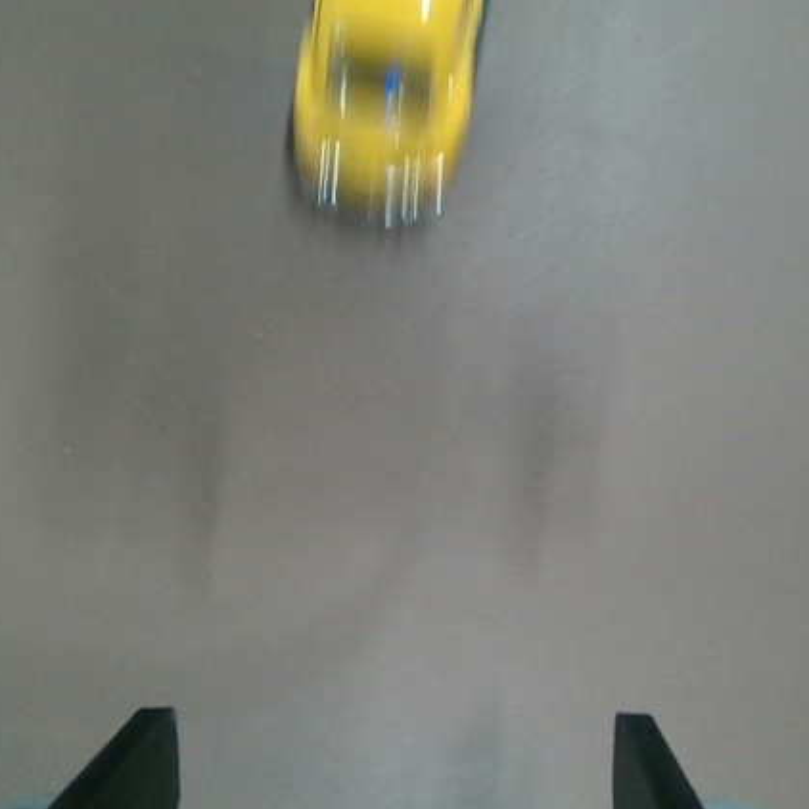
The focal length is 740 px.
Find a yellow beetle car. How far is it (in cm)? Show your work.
Position in the image: (380, 112)
Endpoints: (295, 91), (468, 116)
Span in the image = √((468 − 295)² + (116 − 91)²) = 175 px
Physical span ≈ 4.1 cm
Distance = focal length × physical span / span in the image = 740 × 4.1 / 175 = 17.3 cm
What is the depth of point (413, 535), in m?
0.211
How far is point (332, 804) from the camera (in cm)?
21.0
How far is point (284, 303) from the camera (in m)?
0.207
